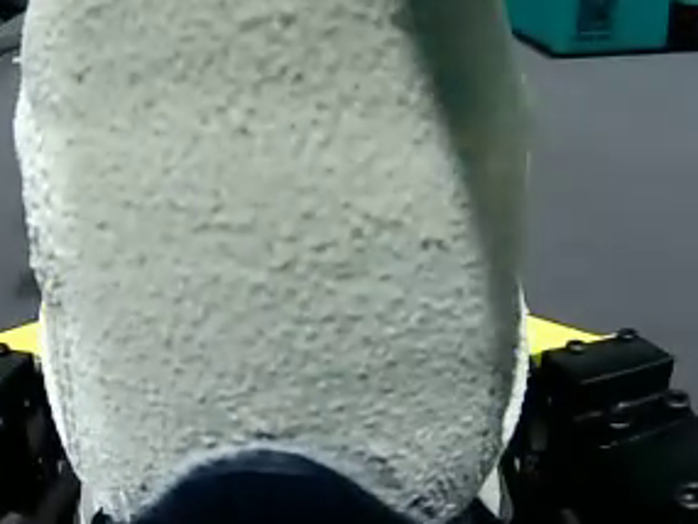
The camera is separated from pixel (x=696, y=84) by 315 mm.
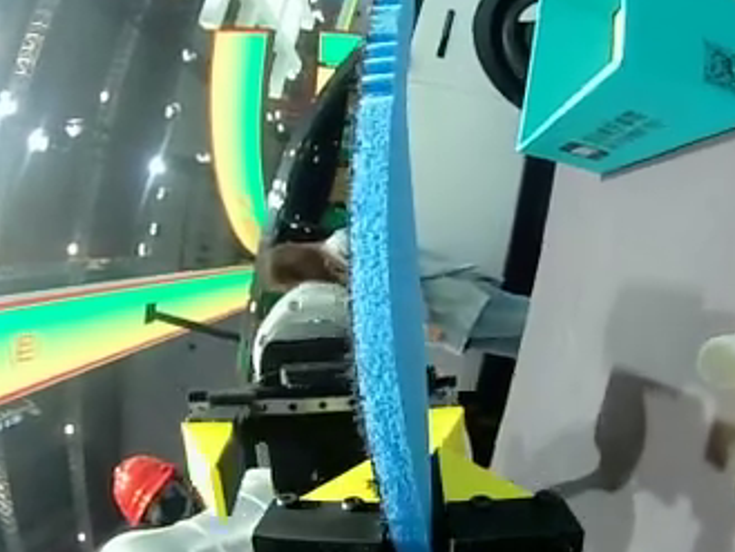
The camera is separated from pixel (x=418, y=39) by 2493 mm.
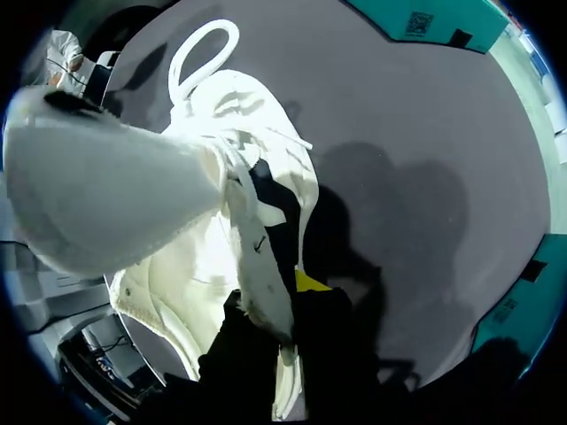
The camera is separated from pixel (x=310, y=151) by 161 mm.
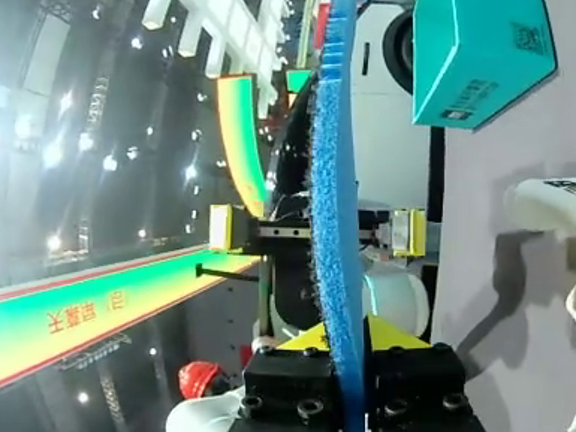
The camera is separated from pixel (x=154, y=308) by 5989 mm.
